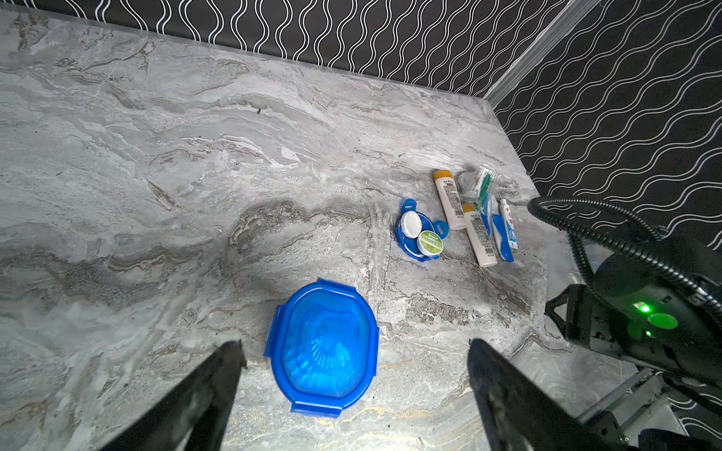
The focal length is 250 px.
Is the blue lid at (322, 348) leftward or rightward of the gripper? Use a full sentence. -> Relative to the gripper, the blue lid at (322, 348) is on the left.
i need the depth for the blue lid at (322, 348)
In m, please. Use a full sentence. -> Measured from the camera, the blue lid at (322, 348) is 0.185 m away.
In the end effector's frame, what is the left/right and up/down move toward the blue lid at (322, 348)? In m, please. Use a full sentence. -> In the gripper's frame, pointing the fingers straight at the blue lid at (322, 348) calls for a shift of 0.025 m left and 0.079 m down.
